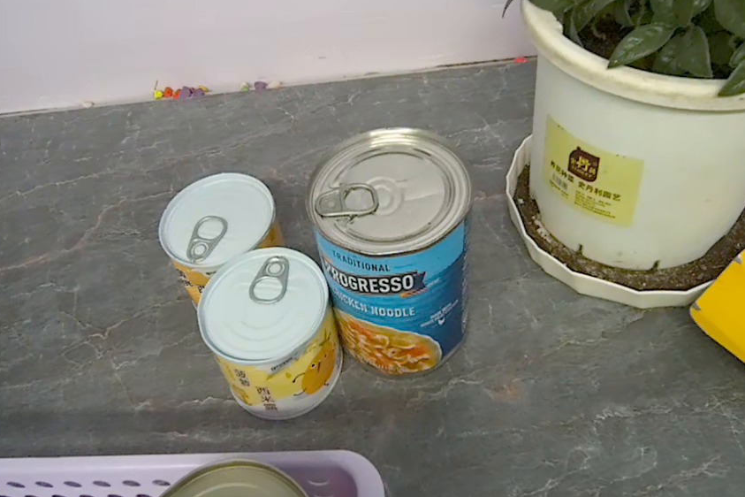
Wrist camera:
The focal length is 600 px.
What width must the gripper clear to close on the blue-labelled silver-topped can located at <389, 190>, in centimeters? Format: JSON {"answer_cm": 7.2}
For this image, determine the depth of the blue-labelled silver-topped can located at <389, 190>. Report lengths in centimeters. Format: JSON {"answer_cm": 30.8}
